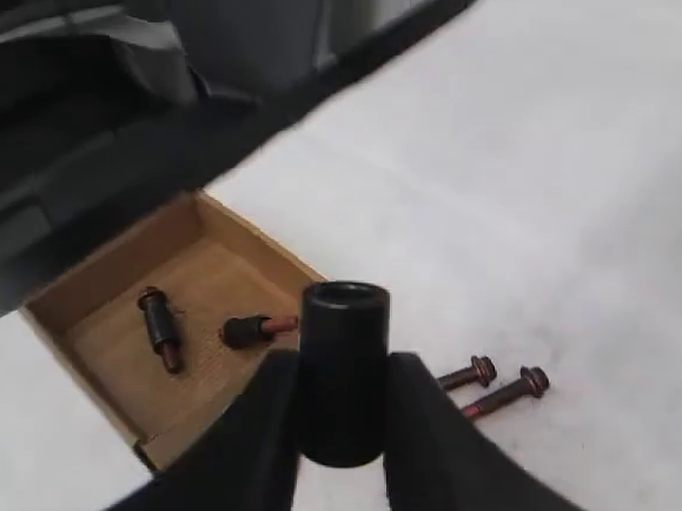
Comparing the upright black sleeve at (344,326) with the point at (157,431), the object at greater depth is the point at (157,431).
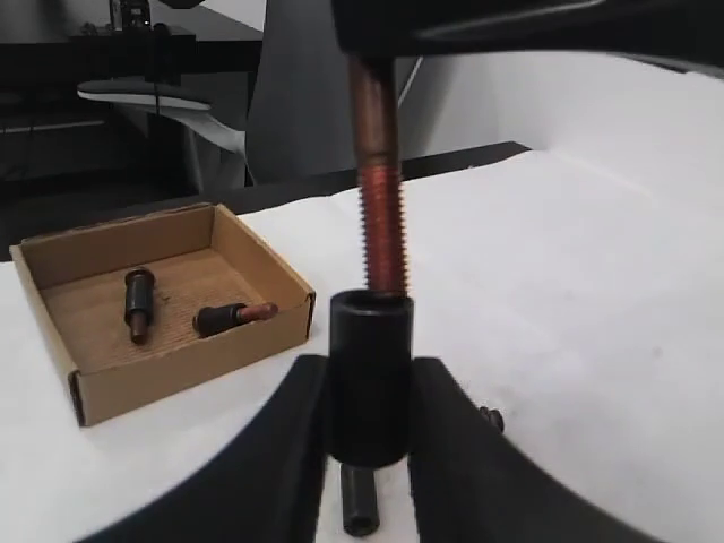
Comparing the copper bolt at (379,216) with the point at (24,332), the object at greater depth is the point at (24,332).
